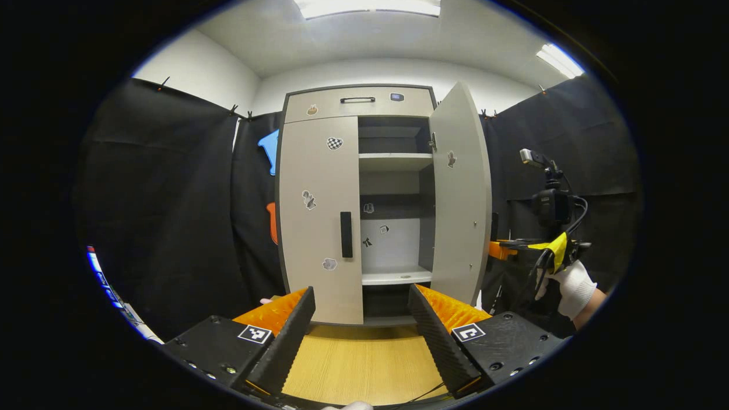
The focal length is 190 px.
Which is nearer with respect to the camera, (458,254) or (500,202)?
(458,254)

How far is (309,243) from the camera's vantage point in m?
0.52

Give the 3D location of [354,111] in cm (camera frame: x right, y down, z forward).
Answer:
(-3.2, -34.1, 52.7)

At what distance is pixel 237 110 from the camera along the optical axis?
928mm

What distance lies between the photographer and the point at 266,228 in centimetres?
98.2

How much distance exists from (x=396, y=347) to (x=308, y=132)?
948mm

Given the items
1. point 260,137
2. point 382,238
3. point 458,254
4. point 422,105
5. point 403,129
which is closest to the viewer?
point 458,254

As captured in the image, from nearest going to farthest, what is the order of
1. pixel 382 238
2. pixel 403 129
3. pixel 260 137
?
pixel 403 129 → pixel 382 238 → pixel 260 137

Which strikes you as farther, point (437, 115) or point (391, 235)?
point (391, 235)

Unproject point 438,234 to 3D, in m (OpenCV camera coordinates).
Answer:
(0.222, 0.098, 0.519)

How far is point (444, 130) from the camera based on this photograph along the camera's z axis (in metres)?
0.44

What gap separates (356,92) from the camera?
0.53 m

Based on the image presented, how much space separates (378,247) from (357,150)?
48.0cm

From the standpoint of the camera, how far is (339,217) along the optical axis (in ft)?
1.71

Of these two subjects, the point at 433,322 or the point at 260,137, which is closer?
the point at 433,322

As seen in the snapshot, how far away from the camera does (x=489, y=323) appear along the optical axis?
62 millimetres

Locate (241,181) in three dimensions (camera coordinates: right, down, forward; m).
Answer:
(-0.759, -0.172, 0.962)

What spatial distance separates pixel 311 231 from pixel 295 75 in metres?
1.71

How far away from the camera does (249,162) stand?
97.2 centimetres

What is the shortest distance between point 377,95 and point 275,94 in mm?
1296

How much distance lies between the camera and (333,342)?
0.55 meters

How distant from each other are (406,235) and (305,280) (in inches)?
18.55

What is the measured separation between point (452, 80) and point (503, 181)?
43.28 inches
